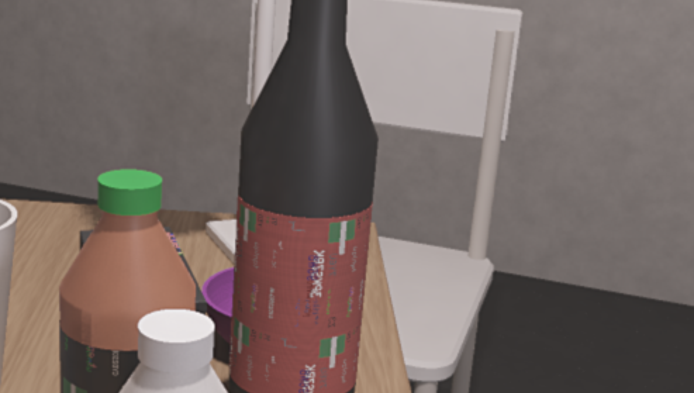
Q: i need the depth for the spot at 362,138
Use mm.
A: 554 millimetres.
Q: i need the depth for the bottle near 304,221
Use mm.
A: 551 millimetres.
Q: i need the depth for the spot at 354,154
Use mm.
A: 549 millimetres.
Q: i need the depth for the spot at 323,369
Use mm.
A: 583 millimetres.
